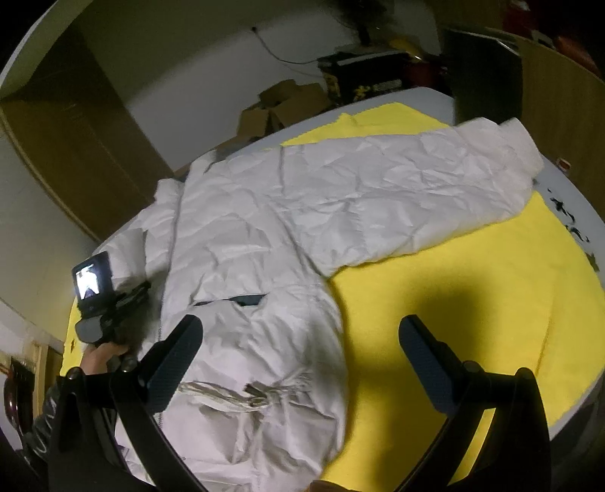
the surface at x=370, y=94 depth (from camera): 1206 mm
the surface at x=337, y=326 observed depth: 205 mm
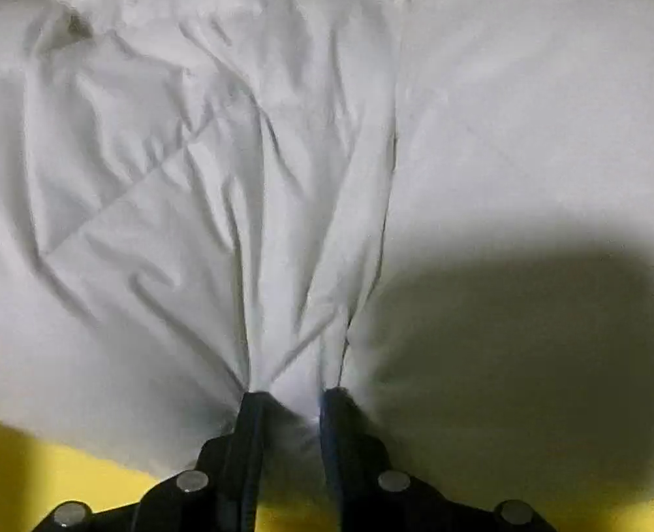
the surface at x=475, y=42 depth (from camera): 153 mm
the surface at x=509, y=453 observed depth: 104 mm
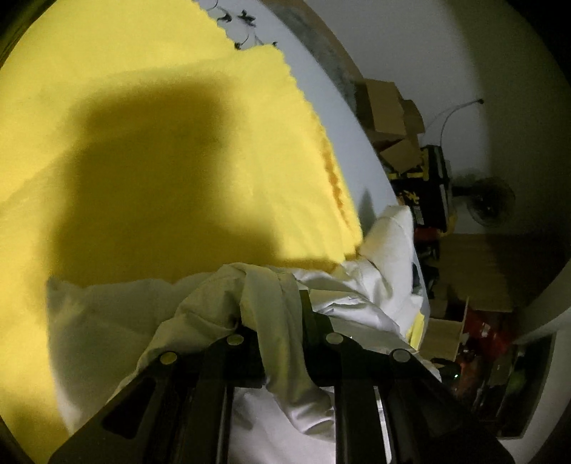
the surface at x=163, y=353 depth (from camera): 66 mm
the surface at x=122, y=126 observed depth: 84 mm
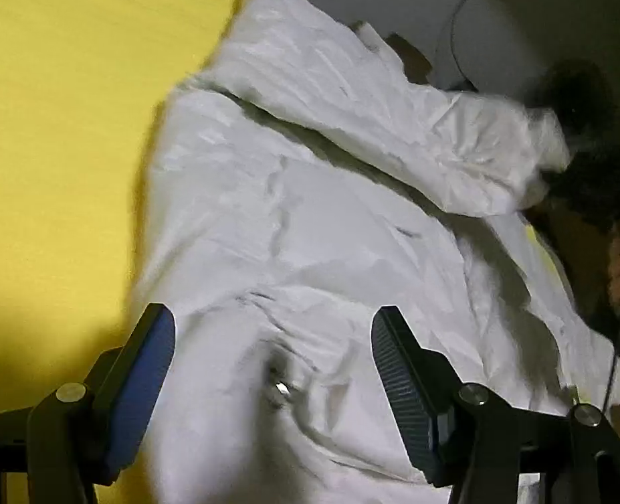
the surface at x=356, y=317 depth (from camera): 221 mm
the surface at x=123, y=24 observed depth: 264 mm
